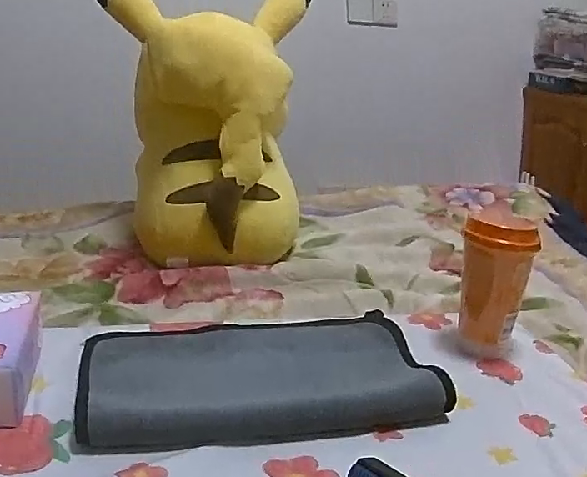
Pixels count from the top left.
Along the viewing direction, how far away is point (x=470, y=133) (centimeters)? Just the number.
205.6
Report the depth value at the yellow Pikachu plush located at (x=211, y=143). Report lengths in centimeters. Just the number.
82.3
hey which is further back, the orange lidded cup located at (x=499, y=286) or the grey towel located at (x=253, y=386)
orange lidded cup
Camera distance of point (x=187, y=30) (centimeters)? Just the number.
77.1
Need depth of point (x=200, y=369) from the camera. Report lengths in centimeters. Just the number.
51.6
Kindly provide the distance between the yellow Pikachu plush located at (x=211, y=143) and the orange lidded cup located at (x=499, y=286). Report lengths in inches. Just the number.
16.9
